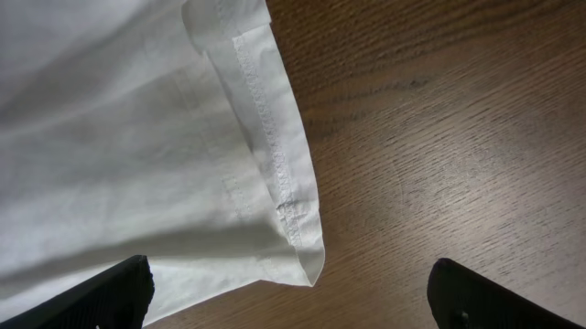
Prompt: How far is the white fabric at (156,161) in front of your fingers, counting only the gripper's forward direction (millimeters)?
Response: 69mm

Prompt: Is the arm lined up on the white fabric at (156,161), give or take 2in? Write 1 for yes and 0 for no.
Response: 0

